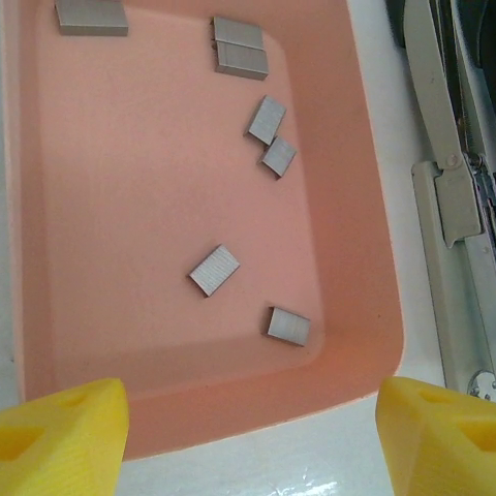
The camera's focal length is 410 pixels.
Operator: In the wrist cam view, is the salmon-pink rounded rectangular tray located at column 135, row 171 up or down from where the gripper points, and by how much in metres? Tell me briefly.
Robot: About 0.028 meters up.
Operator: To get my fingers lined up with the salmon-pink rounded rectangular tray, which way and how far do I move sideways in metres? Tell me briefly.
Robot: Looks like 0.047 meters to the left.
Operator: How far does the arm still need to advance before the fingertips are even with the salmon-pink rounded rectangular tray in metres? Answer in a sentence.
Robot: It's 0.093 meters.
